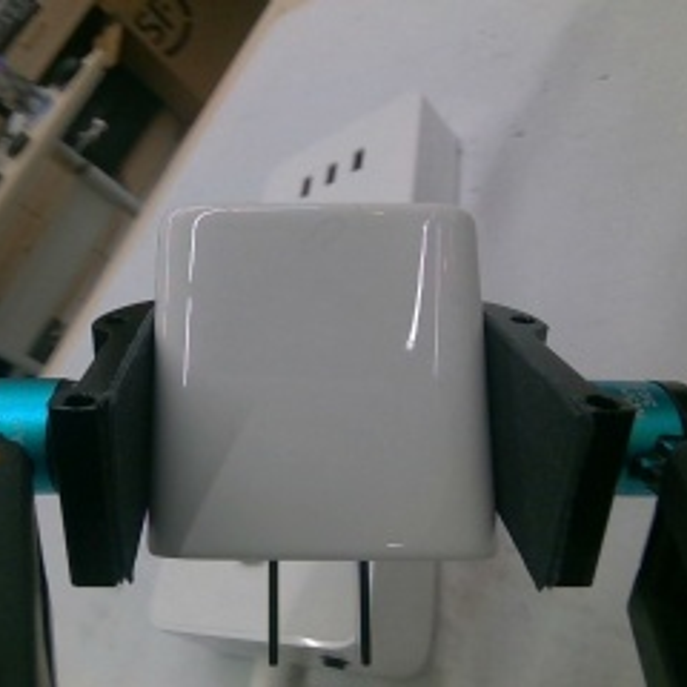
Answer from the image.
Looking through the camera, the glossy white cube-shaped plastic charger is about 0.075 meters away.
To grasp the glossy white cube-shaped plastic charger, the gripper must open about 0.040 meters.
